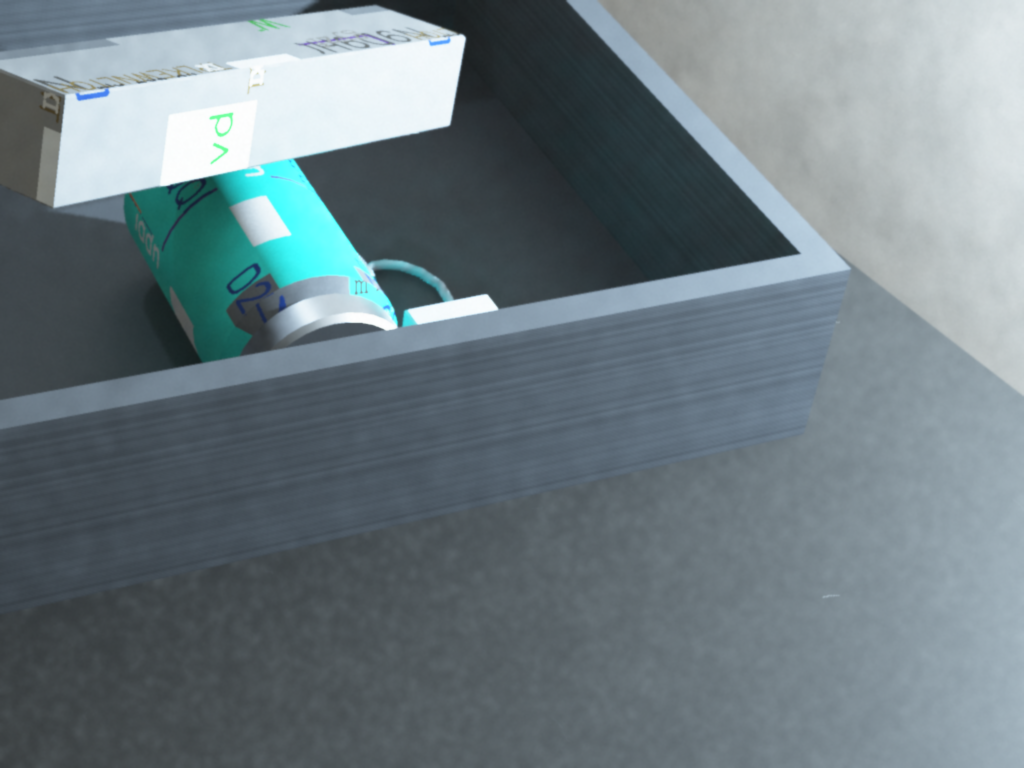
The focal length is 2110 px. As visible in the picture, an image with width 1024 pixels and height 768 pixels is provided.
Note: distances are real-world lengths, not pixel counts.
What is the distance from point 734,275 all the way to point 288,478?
16.8 centimetres

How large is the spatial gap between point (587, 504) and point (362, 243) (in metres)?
0.16

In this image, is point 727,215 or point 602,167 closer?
point 727,215

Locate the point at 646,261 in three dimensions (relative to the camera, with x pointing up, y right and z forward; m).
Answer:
(0.048, 0.053, 0.835)

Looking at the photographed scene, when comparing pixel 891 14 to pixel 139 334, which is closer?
pixel 139 334

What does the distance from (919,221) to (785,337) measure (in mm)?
584

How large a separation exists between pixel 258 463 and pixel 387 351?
54 millimetres

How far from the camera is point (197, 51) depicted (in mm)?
704

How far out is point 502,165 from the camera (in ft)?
2.91

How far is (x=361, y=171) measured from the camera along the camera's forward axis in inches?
34.22

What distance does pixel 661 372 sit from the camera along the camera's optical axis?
721mm

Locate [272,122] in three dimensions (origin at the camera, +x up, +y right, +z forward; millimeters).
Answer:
(89, -81, 717)

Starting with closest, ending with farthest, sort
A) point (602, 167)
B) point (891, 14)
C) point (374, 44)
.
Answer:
point (374, 44) < point (602, 167) < point (891, 14)

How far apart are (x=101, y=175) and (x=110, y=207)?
173 millimetres

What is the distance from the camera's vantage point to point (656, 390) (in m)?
0.73

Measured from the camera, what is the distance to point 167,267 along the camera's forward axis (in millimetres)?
737

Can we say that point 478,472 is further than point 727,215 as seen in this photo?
No

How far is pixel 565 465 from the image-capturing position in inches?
28.71

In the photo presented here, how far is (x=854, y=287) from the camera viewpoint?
0.86m

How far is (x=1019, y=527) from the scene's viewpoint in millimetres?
753

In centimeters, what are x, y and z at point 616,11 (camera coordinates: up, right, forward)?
(25.9, 7.3, 147.2)

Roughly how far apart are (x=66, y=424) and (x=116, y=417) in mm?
15

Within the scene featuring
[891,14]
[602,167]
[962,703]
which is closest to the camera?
[962,703]
